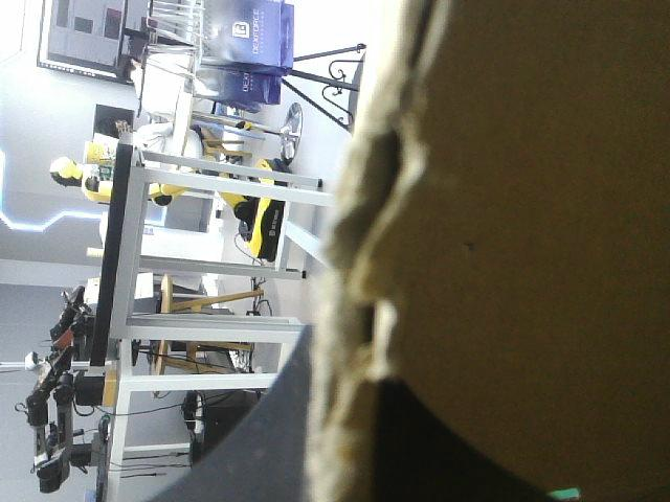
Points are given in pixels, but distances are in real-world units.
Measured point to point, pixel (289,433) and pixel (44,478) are 8 feet apart.
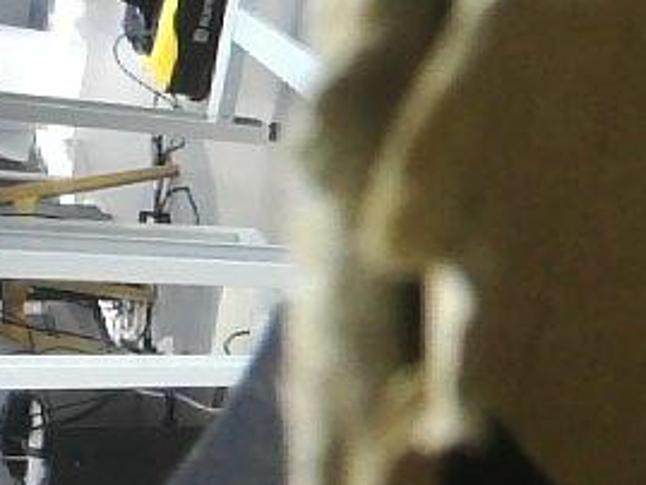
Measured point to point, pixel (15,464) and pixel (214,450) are 8 feet apart.
